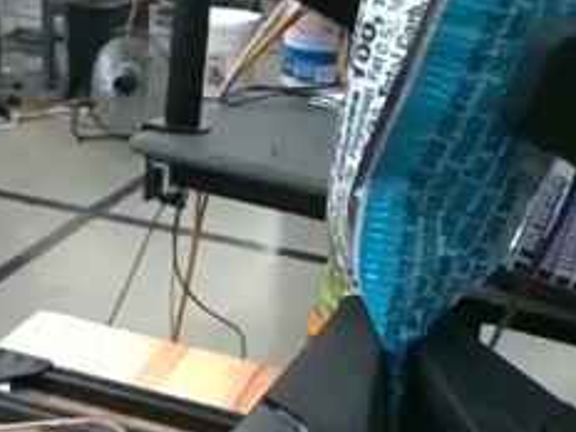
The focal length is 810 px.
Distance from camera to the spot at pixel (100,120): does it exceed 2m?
Yes.

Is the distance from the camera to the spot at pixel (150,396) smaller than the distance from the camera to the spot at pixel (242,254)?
Yes.

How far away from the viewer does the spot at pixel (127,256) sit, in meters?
2.90

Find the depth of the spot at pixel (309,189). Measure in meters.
0.91

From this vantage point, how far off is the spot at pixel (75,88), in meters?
4.14

